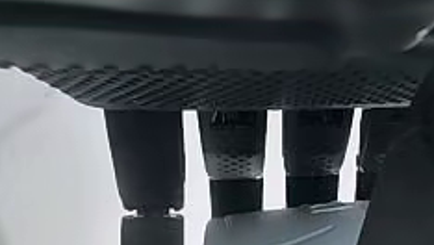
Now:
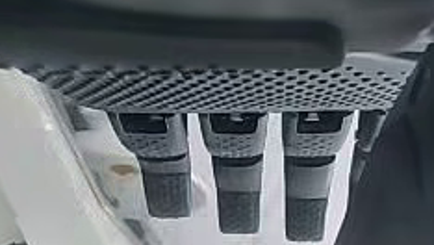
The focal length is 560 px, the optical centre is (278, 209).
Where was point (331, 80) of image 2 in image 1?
moved
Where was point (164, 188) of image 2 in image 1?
moved
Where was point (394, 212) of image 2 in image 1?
on the gripper
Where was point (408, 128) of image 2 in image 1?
on the gripper
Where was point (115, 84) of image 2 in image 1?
on the gripper
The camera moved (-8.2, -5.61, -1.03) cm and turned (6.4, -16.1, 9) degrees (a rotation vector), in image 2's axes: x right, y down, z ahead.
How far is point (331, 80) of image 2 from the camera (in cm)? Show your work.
Match in image 1: it moved, so can't triangulate
Depth by eye ≈ 9.1 cm
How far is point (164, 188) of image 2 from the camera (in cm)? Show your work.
Match in image 1: it moved, so can't triangulate
Depth by eye ≈ 16.8 cm
